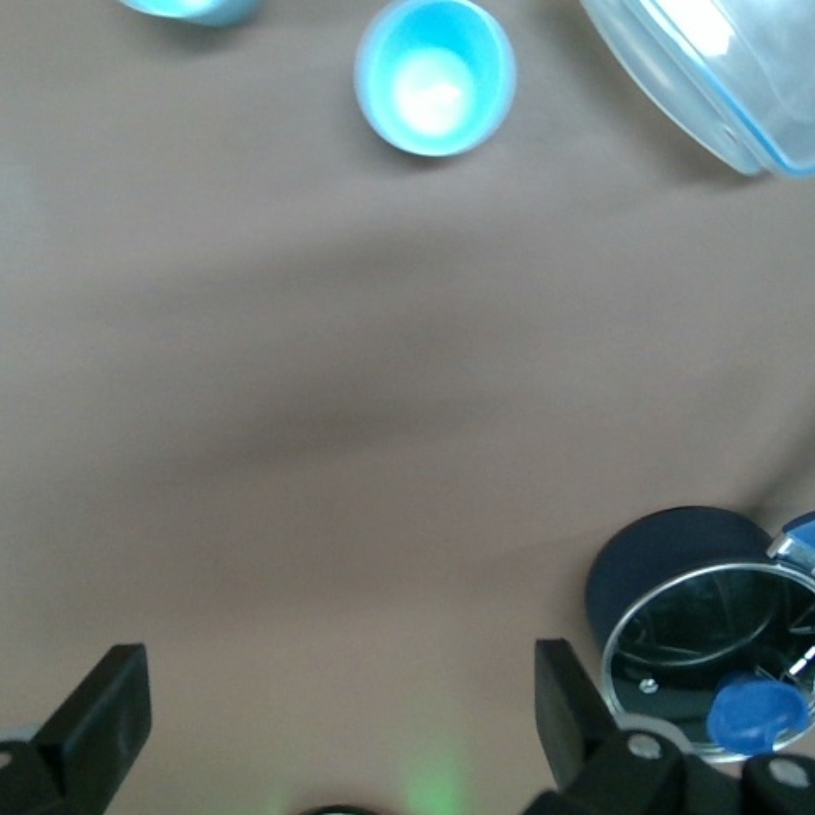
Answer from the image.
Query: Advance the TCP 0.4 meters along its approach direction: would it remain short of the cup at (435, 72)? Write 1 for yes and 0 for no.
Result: 0
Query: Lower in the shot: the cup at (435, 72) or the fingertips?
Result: the fingertips
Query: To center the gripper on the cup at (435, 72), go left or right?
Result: right
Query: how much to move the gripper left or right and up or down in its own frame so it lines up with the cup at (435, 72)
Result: right: 0.043 meters, up: 0.239 meters
